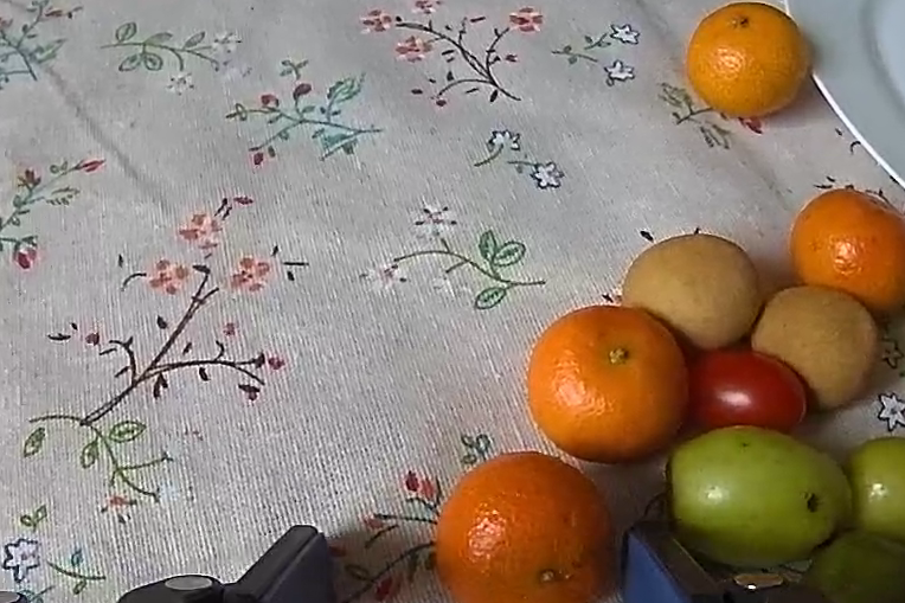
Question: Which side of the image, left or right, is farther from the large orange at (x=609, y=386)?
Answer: left

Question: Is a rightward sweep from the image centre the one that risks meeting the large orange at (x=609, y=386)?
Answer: yes

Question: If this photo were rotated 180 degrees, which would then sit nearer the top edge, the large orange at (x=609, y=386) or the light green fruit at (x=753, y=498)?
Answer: the light green fruit

